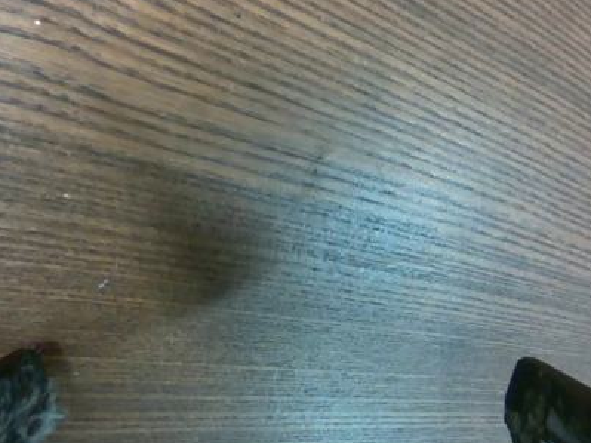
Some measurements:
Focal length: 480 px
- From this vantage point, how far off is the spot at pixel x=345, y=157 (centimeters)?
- 12.2 centimeters
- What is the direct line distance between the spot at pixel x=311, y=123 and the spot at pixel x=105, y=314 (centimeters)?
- 6.4 centimeters
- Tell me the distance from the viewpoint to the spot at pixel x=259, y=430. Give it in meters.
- 0.132 meters
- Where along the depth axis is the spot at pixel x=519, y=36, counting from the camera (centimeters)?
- 13.9 centimeters
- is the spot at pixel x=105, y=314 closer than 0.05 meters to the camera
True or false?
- False
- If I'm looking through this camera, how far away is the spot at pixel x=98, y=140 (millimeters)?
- 94 millimeters
